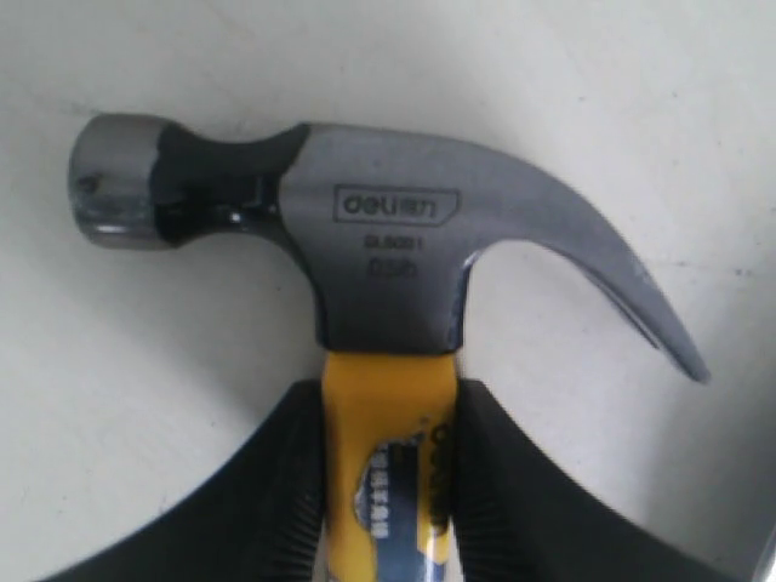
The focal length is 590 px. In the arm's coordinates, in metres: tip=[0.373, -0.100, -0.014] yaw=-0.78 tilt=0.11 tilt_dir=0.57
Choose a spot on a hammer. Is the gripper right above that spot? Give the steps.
Hammer: at (388, 243)
Spot straight below the gripper: (394, 423)
Offset right in the picture: about -0.001 m
Offset up in the picture: about 0.040 m
Picture right, in the arm's axes = (cos(yaw), sin(yaw)) = (cos(-0.78), sin(-0.78)) = (0.711, -0.703)
Picture up, in the arm's axes = (-sin(yaw), cos(yaw)) = (0.703, 0.711)
Move = offset right * picture right + offset up * picture up = -0.001 * (0.711, -0.703) + 0.040 * (0.703, 0.711) = (0.027, 0.029) m
New position = tip + move = (0.373, -0.100) + (0.027, 0.029) = (0.400, -0.071) m
Distance to move = sqrt(0.027^2 + 0.029^2) = 0.040 m
Lined up (within 0.02 m)? 0.040 >= 0.02, so no
